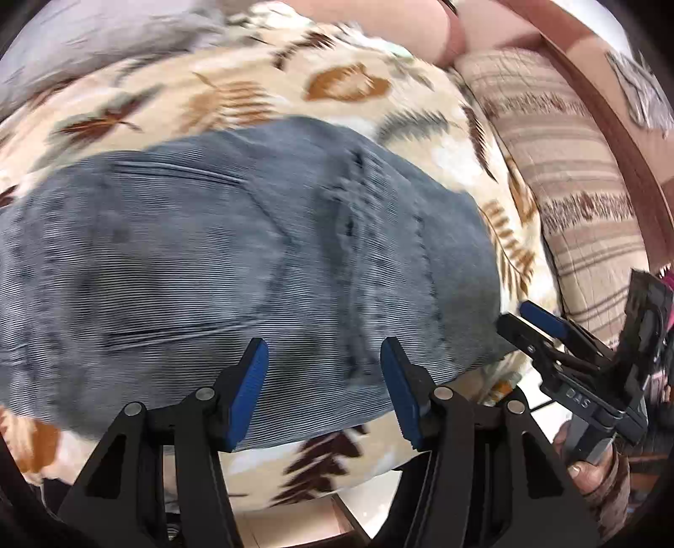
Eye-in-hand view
<question>In this picture, how far from the camera is the grey-blue denim pants seen at x=211, y=260?</question>
<answer>147 mm.</answer>
<question>In this picture, how far from the camera is the leaf-print blanket seen at x=236, y=97?</question>
<answer>220 mm.</answer>
<question>In this picture, how far from the camera is the point at x=465, y=328?</question>
<answer>181 mm.</answer>
<question>In this picture, how far from the camera is the point at x=346, y=72?</question>
<answer>299 mm.</answer>
